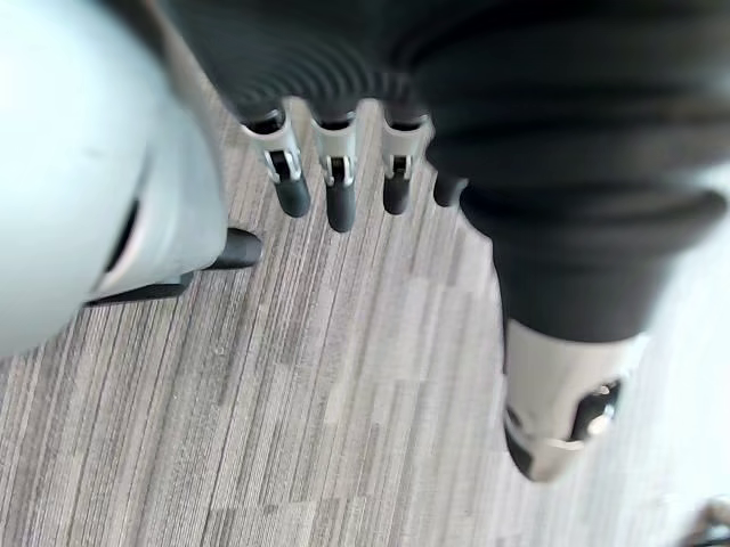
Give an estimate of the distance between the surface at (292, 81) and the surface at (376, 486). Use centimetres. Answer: About 80.9cm
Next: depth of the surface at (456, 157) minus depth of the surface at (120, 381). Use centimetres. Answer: About -45.0cm
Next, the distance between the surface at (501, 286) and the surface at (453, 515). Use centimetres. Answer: About 98.1cm
